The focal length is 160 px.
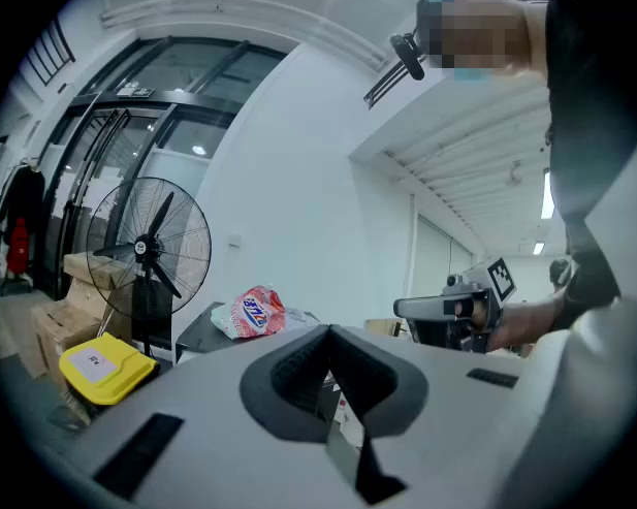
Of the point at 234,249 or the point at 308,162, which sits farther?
the point at 308,162

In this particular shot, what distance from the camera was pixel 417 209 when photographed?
1965 millimetres

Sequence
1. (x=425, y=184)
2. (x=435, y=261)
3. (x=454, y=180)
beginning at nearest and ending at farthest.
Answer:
(x=454, y=180) < (x=425, y=184) < (x=435, y=261)

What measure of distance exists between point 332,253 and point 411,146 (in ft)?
5.077

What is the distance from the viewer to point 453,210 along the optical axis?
2.273 m

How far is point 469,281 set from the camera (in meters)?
0.181

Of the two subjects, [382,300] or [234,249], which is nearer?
[234,249]

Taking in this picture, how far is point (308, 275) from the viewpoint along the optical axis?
131.7 cm

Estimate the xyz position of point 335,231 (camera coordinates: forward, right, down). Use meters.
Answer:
(1.436, 0.154, -0.213)

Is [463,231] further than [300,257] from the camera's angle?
Yes

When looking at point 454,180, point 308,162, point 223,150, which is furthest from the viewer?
point 454,180

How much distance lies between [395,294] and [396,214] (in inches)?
40.01

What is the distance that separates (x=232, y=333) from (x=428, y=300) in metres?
0.588

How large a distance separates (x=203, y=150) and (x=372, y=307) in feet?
8.338

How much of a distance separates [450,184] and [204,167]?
3132 millimetres

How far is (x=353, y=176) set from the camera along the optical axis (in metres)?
1.546

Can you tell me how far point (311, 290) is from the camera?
1.324m

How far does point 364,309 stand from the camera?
1548 mm

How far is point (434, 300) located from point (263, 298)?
0.601m

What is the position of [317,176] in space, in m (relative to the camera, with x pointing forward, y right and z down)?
(1.379, -0.014, -0.747)

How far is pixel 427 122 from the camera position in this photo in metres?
0.915

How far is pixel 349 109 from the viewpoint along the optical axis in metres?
1.591

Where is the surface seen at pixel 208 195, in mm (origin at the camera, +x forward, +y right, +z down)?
(1014, -851, -446)
